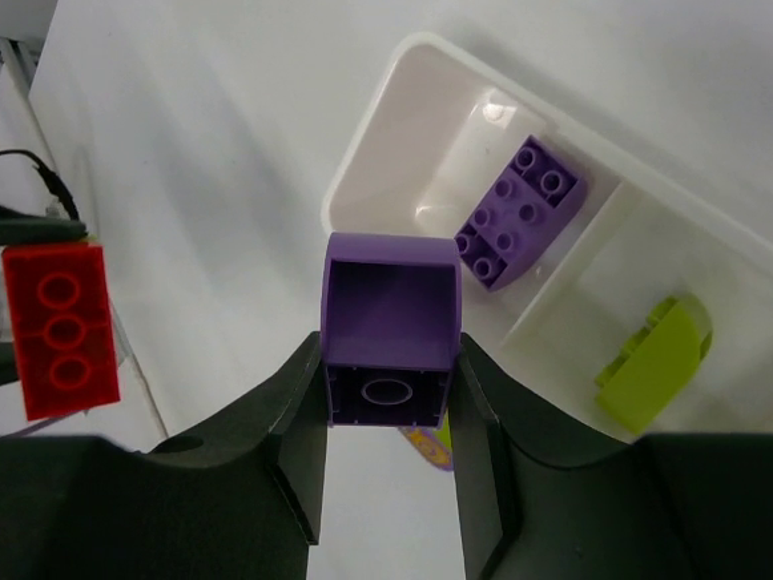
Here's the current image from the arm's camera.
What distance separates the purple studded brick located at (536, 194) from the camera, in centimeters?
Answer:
That's 21.6cm.
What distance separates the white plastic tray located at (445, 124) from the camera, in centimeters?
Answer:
That's 26.0cm.
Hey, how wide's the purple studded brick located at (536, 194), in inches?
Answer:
I'd say 1.4in.
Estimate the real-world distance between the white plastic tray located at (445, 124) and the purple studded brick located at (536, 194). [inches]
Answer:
Best guess: 2.7in.
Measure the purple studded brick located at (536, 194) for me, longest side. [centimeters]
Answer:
Best guess, 6.2cm.
